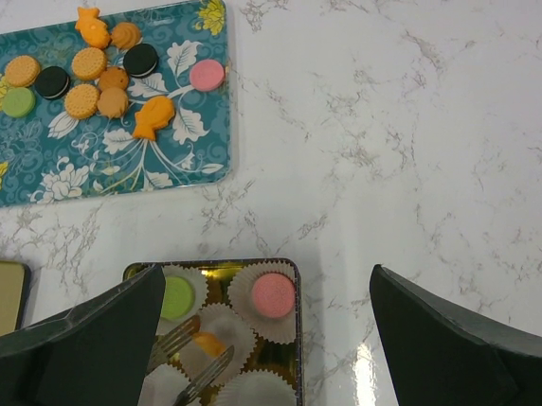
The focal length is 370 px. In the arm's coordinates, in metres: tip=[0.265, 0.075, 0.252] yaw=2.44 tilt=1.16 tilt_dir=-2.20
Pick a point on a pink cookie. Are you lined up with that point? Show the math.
Pink cookie: at (274, 292)
Spot straight below the gripper: (303, 311)
Offset right in the picture ≈ -0.030 m
Offset up in the picture ≈ 0.020 m
Picture right, in the arm's axes = (cos(yaw), sin(yaw)) = (cos(2.44), sin(2.44)) = (-0.764, 0.645)
Picture up, in the arm's axes = (-sin(yaw), cos(yaw)) = (-0.645, -0.764)
Move = offset right × picture right + offset up × picture up = -0.030 × (-0.764, 0.645) + 0.020 × (-0.645, -0.764) = (0.010, -0.035) m
New position = tip + move = (0.265, 0.075) + (0.010, -0.035) = (0.275, 0.040) m
Length of the move = √(0.010² + (-0.035)²) = 0.036 m
Lined up (within 0.02 m)? 0.036 ≥ 0.02, so no
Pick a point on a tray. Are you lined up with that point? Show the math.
Tray: at (46, 157)
Spot straight below the gripper: (303, 311)
Offset right in the picture ≈ -0.321 m
Offset up in the picture ≈ 0.197 m
Picture right, in the arm's axes = (cos(yaw), sin(yaw)) = (cos(2.44), sin(2.44)) = (-0.764, 0.645)
Picture up, in the arm's axes = (-sin(yaw), cos(yaw)) = (-0.645, -0.764)
Move = offset right × picture right + offset up × picture up = -0.321 × (-0.764, 0.645) + 0.197 × (-0.645, -0.764) = (0.118, -0.358) m
New position = tip + move = (0.265, 0.075) + (0.118, -0.358) = (0.383, -0.283) m
Length of the move = √(0.118² + (-0.358)²) = 0.377 m
Lined up (within 0.02 m)? 0.377 ≥ 0.02, so no
